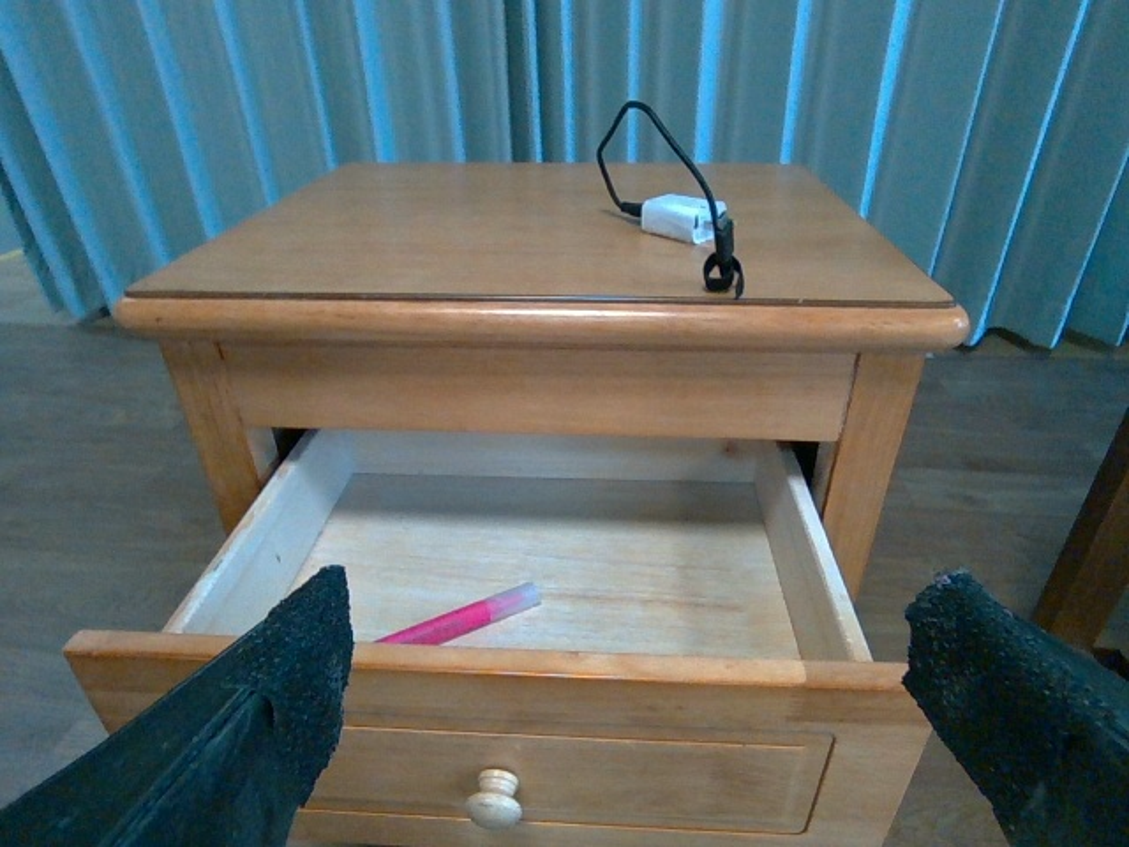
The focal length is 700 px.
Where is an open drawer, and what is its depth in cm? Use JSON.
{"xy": [443, 678], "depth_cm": 28.9}
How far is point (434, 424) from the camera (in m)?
0.434
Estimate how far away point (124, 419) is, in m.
1.272
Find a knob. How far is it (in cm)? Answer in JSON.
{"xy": [496, 800], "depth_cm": 30.7}
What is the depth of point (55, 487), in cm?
109.5
